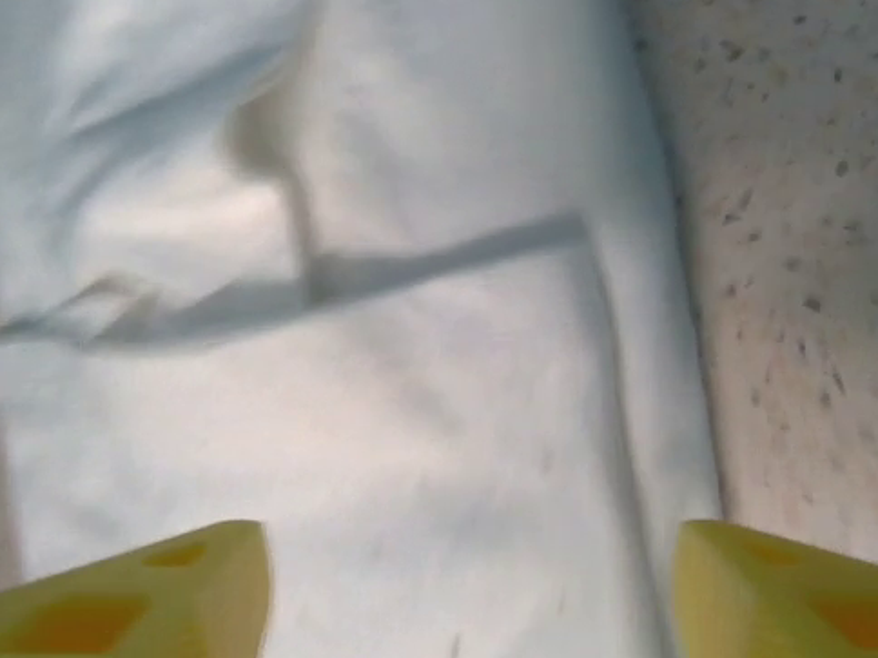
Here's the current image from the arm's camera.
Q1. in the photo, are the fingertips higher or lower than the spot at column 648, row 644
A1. higher

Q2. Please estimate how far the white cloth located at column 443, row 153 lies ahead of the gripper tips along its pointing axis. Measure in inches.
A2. 3.3

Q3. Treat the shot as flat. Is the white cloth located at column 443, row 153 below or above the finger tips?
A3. above

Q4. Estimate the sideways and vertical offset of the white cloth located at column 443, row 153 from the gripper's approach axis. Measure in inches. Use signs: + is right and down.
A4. -0.2, -1.2

